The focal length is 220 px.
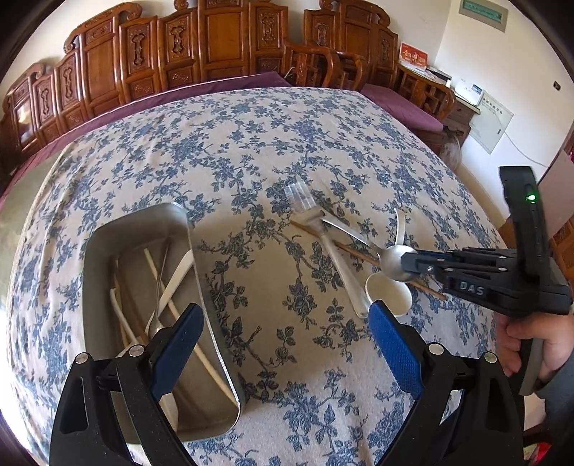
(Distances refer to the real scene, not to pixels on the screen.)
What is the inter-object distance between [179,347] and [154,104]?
3.495 ft

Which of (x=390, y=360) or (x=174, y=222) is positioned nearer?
(x=390, y=360)

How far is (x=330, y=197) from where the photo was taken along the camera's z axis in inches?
11.45

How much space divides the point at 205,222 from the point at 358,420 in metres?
0.269

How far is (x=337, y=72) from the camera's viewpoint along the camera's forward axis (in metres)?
0.588

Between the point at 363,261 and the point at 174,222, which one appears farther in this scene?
the point at 363,261

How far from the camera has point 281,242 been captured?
9.61 inches

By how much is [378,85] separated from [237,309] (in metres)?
1.623

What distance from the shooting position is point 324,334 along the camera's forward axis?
0.634 feet

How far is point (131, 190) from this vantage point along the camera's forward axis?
0.269m

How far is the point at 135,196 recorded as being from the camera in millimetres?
264

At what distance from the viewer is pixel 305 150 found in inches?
13.69

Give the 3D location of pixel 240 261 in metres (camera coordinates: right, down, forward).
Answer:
(-0.048, 0.019, 0.226)

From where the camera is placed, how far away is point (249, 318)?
196 mm

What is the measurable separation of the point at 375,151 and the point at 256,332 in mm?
378

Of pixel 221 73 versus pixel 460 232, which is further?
pixel 221 73

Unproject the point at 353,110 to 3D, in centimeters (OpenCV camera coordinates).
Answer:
(17.6, -35.0, 48.6)

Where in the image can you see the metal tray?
[212, 323]
